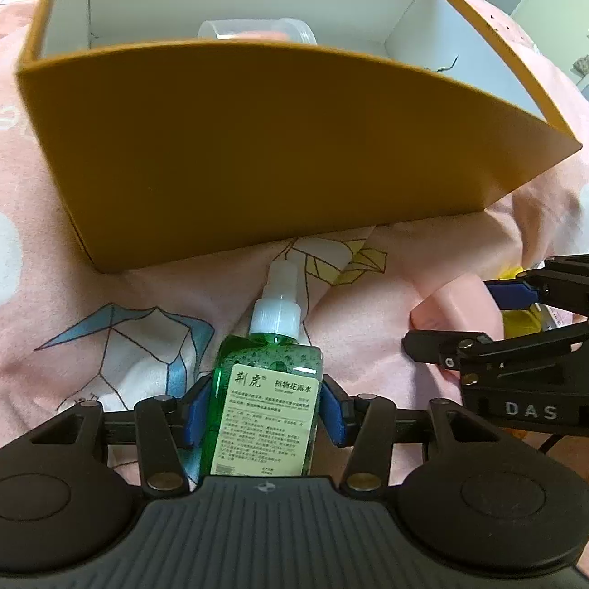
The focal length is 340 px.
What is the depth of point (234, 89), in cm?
6.4
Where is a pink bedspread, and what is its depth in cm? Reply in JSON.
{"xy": [13, 330], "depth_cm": 9.7}
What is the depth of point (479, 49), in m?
0.17
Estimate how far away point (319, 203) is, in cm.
13.8
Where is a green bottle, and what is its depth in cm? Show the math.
Position in the image: (267, 379)
Edges: (216, 363), (321, 377)
Apparent size = √((321 - 216)² + (377 - 363)²) = 106 px
Actual size ≈ 4.2 cm
Distance from the camera = focal length · actual size / apparent size = 340 · 4.2 / 106 = 13.5 cm
